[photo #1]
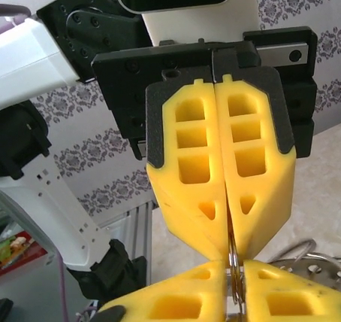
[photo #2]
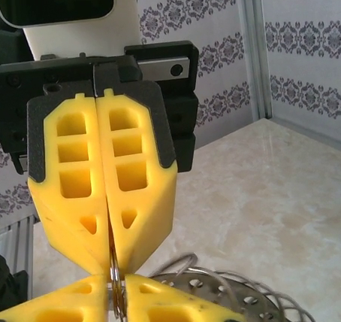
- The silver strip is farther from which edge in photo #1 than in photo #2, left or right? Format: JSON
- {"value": "left"}
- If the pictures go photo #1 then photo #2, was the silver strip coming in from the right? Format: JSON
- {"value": "yes"}
